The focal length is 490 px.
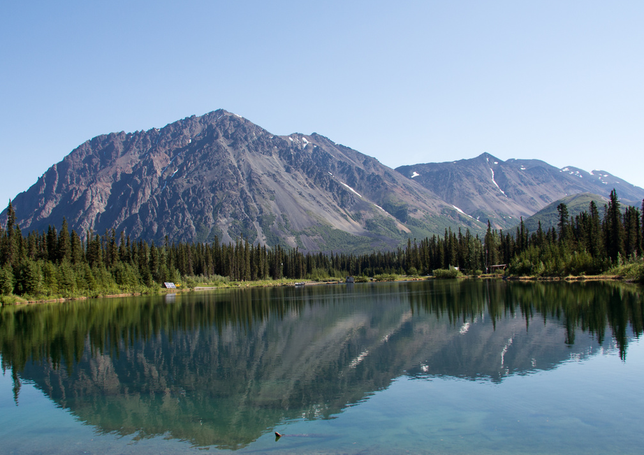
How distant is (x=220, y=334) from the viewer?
39389 millimetres

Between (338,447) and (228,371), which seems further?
(228,371)

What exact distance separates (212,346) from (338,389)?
14737 millimetres

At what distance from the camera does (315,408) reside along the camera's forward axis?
57.9 feet

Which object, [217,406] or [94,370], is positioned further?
[94,370]

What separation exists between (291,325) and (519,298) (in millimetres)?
33752

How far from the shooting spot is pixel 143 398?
19665 mm

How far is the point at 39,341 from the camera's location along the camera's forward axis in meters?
35.4

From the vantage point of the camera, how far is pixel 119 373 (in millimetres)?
24479

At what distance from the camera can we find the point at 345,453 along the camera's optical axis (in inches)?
503

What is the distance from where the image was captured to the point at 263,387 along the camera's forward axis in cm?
2121

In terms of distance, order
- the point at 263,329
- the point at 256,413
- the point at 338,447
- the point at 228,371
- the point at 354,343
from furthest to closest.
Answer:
the point at 263,329
the point at 354,343
the point at 228,371
the point at 256,413
the point at 338,447

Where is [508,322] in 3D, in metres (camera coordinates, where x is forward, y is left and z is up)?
(39.56, -14.60, -7.57)

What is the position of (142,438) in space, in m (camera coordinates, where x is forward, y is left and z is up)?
(14.69, 5.55, -6.51)

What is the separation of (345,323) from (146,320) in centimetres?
2161

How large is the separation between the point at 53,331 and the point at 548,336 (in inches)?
1532

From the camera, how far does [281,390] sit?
20.7 m

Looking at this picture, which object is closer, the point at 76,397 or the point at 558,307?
the point at 76,397

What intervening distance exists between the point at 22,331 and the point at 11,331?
1.44 m

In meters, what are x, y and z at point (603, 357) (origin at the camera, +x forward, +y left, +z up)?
(24.86, -13.76, -6.45)

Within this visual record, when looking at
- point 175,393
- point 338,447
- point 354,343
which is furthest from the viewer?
point 354,343

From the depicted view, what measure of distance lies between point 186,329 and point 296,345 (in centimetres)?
1416

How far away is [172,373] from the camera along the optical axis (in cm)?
2438
